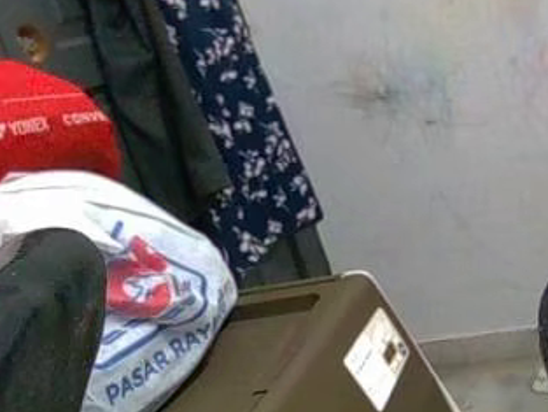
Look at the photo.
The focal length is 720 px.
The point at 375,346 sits 0.584 metres from the camera.
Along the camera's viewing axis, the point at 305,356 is 0.517 metres out.
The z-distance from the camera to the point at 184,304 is 0.558 metres.
